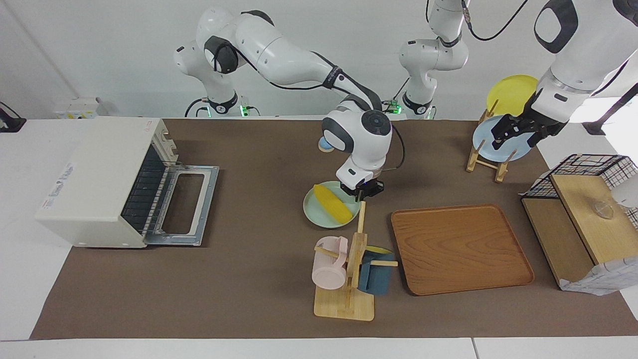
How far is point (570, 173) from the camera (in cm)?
91.2
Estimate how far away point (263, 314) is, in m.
0.82
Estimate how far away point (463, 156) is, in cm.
114.6
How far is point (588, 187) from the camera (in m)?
0.88
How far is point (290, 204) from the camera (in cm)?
101.6
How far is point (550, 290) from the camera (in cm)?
86.6
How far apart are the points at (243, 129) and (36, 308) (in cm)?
80.7
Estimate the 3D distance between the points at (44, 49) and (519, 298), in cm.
233.8
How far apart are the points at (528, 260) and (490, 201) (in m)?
0.21
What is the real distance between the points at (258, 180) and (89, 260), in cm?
54.1
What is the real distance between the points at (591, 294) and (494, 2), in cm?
134.5
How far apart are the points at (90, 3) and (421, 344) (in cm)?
191.9
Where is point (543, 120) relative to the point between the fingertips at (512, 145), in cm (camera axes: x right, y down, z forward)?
-1.6, -3.7, -12.7
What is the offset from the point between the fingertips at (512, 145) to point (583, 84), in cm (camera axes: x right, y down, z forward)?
-1.1, -8.4, -21.6
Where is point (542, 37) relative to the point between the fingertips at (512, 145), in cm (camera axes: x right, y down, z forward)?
-5.5, -18.4, -17.6
